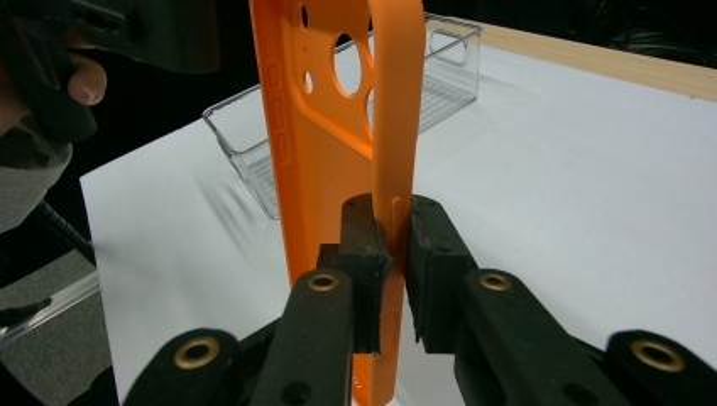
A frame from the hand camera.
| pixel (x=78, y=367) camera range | 108.3 centimetres |
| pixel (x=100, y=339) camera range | 113.9 centimetres |
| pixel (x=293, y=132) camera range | 12.8 centimetres |
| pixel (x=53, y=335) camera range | 118.5 centimetres |
